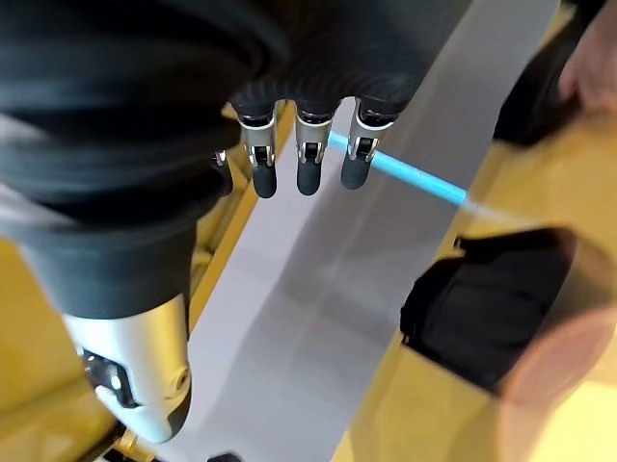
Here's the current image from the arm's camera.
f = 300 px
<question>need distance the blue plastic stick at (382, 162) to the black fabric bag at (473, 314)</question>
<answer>Roughly 20.1 inches</answer>
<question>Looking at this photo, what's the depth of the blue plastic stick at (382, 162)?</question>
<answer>Roughly 27.9 inches</answer>
